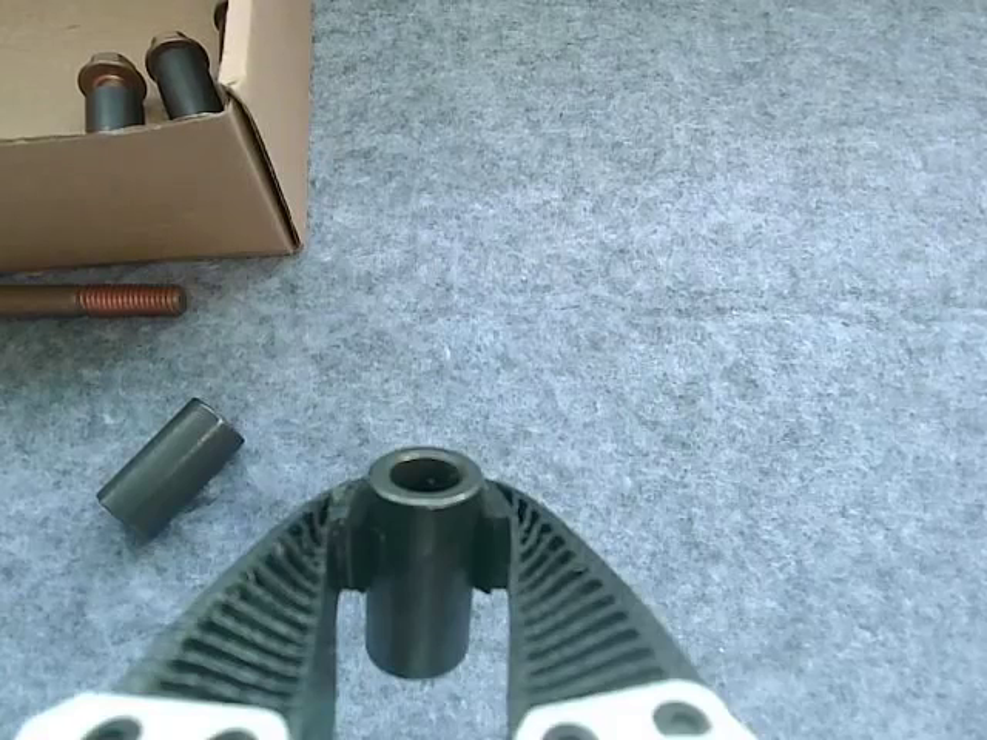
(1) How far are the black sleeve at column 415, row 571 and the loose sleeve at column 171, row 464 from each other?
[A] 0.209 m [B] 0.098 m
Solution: [B]
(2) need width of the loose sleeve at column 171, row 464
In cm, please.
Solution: 1.8 cm
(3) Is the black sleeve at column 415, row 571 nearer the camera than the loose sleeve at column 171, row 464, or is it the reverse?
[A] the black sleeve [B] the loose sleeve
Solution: [A]
